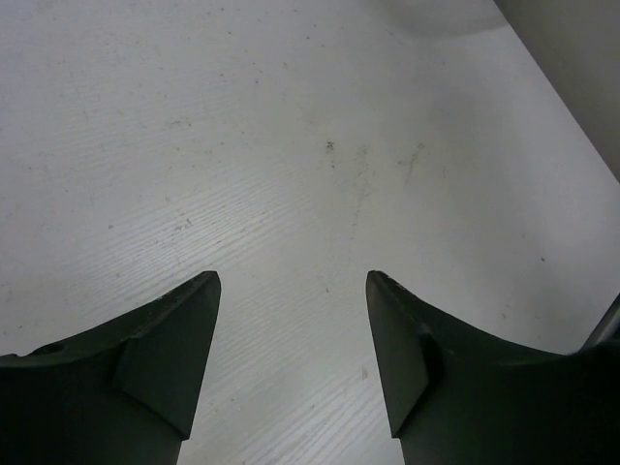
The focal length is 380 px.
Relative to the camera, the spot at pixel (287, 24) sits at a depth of thirteen inches.
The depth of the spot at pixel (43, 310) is eight inches.
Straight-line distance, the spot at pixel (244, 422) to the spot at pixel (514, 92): eighteen inches.
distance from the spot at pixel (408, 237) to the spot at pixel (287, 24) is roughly eight inches
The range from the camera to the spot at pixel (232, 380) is nine inches.
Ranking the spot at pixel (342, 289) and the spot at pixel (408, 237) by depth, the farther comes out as the spot at pixel (408, 237).
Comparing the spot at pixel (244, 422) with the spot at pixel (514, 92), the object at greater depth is the spot at pixel (514, 92).
